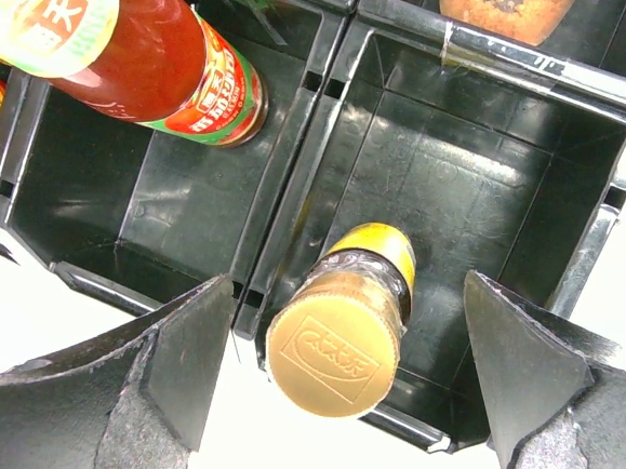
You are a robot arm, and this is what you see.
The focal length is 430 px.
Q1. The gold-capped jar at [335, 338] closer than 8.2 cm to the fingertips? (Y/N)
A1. Y.

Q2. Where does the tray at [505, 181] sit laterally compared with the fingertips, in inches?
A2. Roughly 3.4 in to the right for the tray at [505, 181].

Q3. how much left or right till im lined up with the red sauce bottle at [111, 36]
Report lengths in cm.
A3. Something like 6.8 cm to the left.

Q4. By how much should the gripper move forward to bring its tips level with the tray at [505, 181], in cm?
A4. Around 8.7 cm to go.

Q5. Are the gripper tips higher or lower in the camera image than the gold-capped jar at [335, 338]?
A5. The gripper tips are higher in the camera image.

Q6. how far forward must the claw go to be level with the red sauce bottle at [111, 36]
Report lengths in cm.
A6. Roughly 4.1 cm ahead of the tips.

